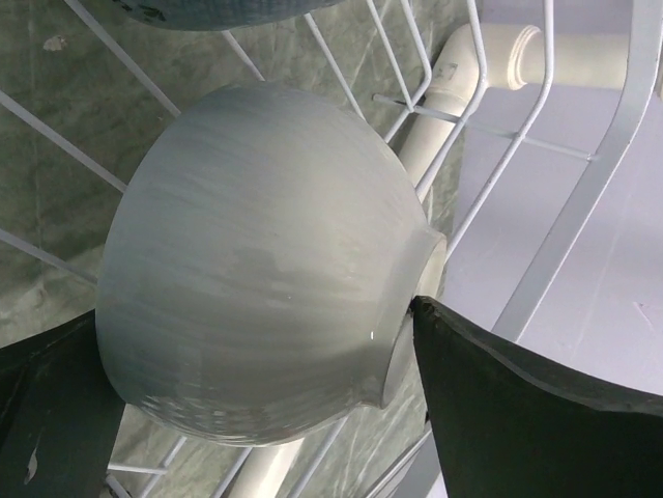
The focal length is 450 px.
### Report the depth value at the white bowl at <259, 249>.
approx. 0.099 meters

